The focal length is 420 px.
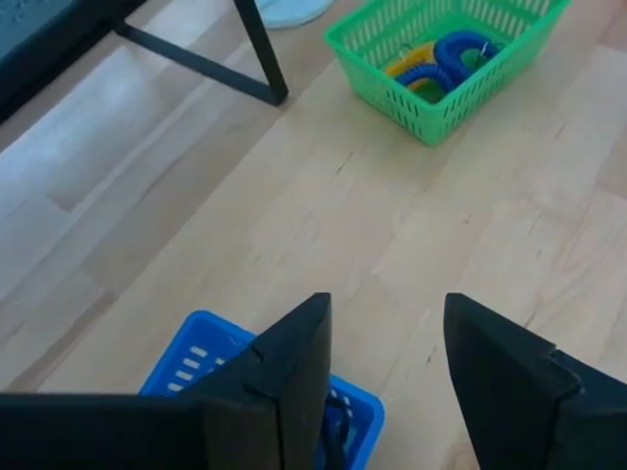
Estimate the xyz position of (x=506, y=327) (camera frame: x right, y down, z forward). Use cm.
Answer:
(3.8, 1.8, 8.1)

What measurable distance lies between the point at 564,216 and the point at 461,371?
0.749 ft

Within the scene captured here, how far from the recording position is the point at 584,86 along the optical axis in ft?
1.021

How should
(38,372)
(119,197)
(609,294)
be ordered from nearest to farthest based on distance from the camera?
(609,294) → (38,372) → (119,197)

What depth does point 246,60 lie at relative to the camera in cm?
39.9

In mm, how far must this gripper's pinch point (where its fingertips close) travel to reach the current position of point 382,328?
159

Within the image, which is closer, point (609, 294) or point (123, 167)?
point (609, 294)

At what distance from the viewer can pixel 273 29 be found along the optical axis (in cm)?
41.2

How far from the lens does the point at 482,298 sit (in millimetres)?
255

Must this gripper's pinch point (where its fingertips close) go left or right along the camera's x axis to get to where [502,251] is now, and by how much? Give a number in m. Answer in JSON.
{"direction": "right", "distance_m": 0.104}

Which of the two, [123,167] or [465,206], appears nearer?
[465,206]

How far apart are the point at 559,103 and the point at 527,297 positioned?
161 mm

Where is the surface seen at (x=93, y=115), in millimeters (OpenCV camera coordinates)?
(-201, -110, 405)

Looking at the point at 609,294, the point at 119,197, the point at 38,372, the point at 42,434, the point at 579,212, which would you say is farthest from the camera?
the point at 119,197

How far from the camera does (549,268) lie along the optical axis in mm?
255

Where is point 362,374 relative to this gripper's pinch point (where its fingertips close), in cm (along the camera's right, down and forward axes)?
(1.1, 6.3, 14.2)

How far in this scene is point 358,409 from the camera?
0.196 metres

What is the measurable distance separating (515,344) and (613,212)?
251mm

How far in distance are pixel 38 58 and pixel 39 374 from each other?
0.205m

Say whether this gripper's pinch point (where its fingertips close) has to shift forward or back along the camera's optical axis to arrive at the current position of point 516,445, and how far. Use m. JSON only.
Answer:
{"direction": "back", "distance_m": 0.042}

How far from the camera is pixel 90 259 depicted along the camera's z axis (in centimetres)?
33.0

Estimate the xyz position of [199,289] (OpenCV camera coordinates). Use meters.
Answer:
(-0.078, 0.038, 0.299)

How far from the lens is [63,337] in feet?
0.997

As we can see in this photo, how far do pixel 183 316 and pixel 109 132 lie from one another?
0.654 feet

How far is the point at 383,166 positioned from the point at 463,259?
0.305 ft

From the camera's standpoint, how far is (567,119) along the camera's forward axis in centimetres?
30.1
